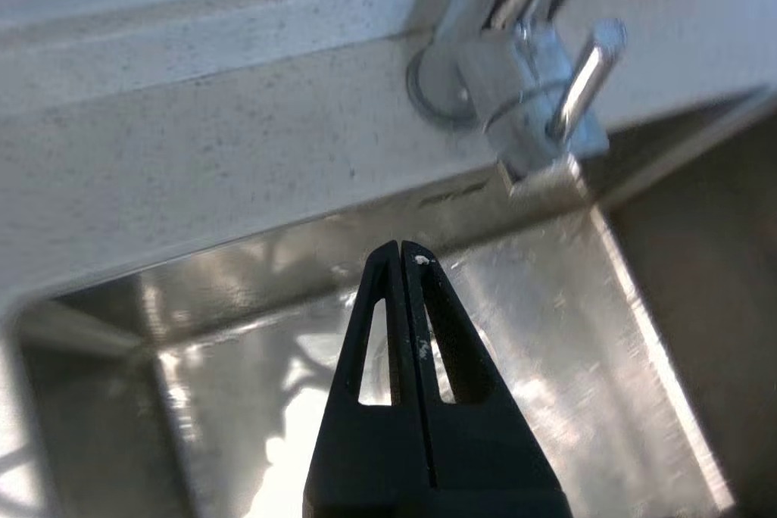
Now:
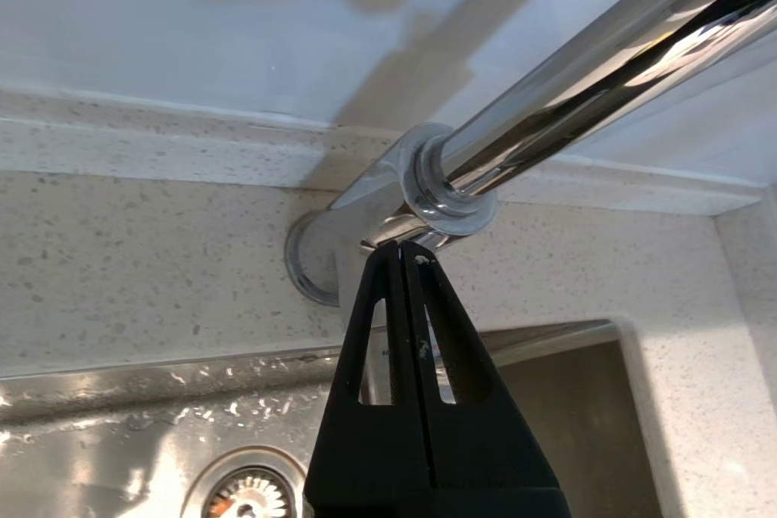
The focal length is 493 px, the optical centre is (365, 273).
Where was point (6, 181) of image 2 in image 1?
[174, 90]
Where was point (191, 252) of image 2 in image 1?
[329, 111]
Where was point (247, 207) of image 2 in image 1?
[364, 62]
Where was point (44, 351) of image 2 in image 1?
[243, 213]
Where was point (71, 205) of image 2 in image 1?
[226, 96]
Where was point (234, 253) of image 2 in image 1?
[364, 104]
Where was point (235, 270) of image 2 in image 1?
[370, 118]
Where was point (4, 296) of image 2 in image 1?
[202, 178]
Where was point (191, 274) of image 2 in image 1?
[335, 130]
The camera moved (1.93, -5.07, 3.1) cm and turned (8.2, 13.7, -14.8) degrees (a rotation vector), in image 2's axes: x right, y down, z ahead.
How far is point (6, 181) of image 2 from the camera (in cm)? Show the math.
Match in image 1: (174, 90)
Lens distortion: too large to triangulate
Depth by eye ≈ 20.6 cm
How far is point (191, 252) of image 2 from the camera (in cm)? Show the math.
Match in image 1: (329, 111)
Lens distortion: small
With the camera's turn undone = (329, 111) rotated by (-8.2, -13.7, 14.8) degrees = (245, 162)
Disparity in y = 162 - 252 = -90 px
Pixels from centre = 162 - 273 = -111 px
Depth = (focal length * move down - pixels from centre * move ahead) / disparity = (493 * (-5.07) - (-111) * 3.1) / (-90) = (-2499.51 - (-344.1)) / (-90) = -2155.41 / (-90) = 23.9 cm
